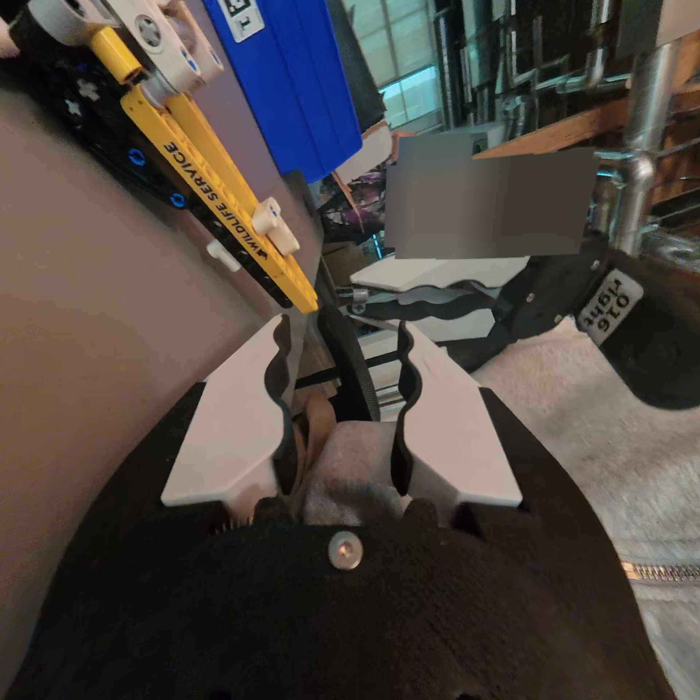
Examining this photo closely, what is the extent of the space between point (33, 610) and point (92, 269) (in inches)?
3.28

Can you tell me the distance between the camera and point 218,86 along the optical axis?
0.783ft

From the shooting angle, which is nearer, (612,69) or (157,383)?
(157,383)

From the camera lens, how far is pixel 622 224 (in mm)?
2076

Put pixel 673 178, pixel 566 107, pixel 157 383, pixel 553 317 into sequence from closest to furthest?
pixel 157 383 < pixel 553 317 < pixel 673 178 < pixel 566 107

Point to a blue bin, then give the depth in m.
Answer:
(295, 87), 0.295 m

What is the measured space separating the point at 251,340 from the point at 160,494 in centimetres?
6.1

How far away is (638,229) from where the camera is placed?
2046 millimetres

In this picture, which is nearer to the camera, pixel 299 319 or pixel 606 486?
pixel 606 486

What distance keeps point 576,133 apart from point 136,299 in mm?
3377

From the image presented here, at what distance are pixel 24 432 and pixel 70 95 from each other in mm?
93

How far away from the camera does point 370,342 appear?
3.292 meters

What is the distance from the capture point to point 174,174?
0.104m

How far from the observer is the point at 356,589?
1.80 inches

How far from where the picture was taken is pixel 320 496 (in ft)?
0.662

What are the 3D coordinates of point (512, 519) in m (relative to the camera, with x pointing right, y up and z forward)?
(0.032, -0.034, 0.058)

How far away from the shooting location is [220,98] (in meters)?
0.236

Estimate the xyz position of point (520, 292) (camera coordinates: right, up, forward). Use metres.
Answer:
(0.108, 0.036, 0.186)
